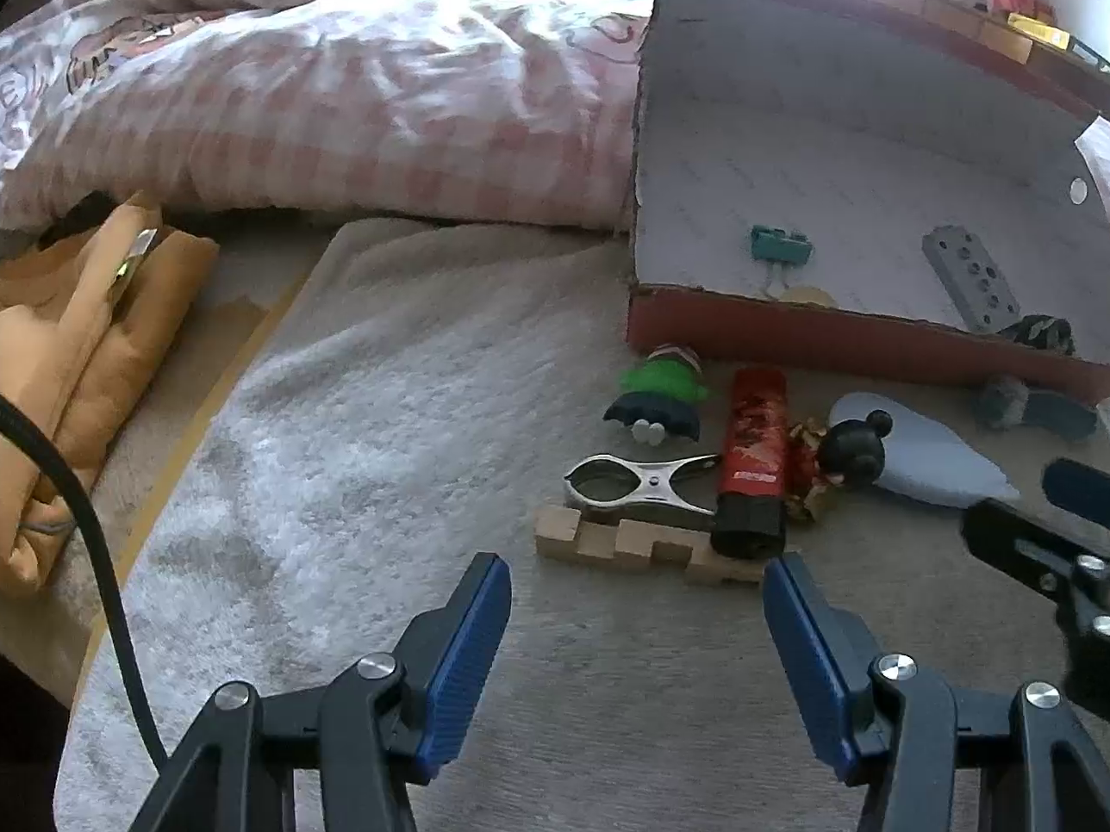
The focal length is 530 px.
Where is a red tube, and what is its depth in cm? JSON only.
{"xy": [752, 464], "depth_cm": 15.3}
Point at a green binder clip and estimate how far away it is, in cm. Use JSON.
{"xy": [778, 246], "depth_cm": 21.7}
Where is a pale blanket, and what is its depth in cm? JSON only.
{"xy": [416, 400], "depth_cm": 18.4}
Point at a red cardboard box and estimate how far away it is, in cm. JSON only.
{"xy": [838, 344], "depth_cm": 18.4}
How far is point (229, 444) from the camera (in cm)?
16.1
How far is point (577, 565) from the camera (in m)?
0.149
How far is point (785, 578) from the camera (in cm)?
10.4
